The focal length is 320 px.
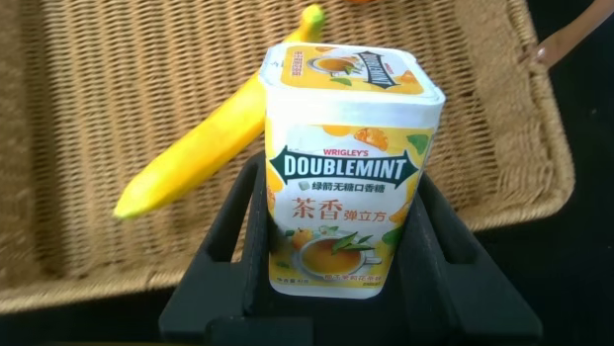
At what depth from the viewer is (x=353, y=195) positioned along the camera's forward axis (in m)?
0.101

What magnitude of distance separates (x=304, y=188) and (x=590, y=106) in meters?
0.293

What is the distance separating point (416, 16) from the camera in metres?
0.277

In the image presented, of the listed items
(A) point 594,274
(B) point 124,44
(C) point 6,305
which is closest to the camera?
(C) point 6,305

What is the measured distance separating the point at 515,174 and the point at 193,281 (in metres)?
0.236

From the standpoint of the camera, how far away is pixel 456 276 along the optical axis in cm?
8.4

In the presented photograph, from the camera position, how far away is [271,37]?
0.925 ft

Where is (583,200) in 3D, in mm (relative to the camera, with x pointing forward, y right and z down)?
(256, 222, 22)

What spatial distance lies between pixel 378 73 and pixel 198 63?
0.229m

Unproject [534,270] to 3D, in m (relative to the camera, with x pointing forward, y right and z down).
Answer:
(0.251, 0.179, 0.077)

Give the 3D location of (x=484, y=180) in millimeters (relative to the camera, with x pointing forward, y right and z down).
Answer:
(256, 142, 6)

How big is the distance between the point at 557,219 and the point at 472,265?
8.98 inches

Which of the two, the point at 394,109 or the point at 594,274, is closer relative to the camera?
the point at 394,109

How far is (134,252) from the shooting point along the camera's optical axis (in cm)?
26.1

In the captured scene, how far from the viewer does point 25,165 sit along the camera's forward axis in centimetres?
26.5

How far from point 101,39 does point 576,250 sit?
439mm

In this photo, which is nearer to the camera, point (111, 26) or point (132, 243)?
point (132, 243)

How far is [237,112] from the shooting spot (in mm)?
233

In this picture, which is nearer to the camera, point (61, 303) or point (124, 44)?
point (61, 303)

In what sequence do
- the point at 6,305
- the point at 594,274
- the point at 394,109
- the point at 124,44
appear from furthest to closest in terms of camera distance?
1. the point at 124,44
2. the point at 594,274
3. the point at 6,305
4. the point at 394,109

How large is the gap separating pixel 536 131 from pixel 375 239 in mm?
167

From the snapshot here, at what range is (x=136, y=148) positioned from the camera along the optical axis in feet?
0.896

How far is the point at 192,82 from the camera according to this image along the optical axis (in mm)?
279
